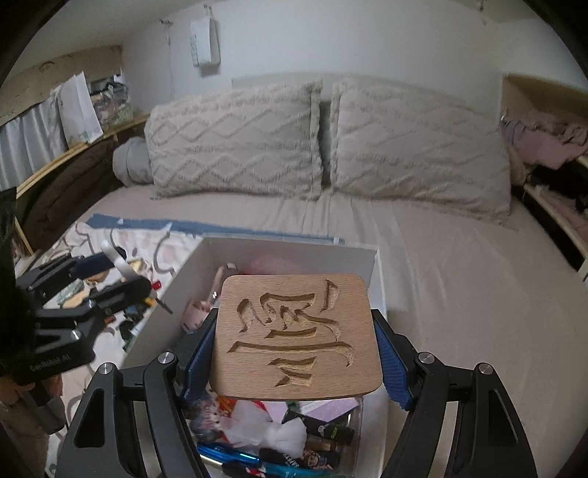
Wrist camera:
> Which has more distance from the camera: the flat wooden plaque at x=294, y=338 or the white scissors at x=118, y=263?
The white scissors
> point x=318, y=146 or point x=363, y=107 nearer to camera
Point x=363, y=107
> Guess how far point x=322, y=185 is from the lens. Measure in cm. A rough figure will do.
70 centimeters
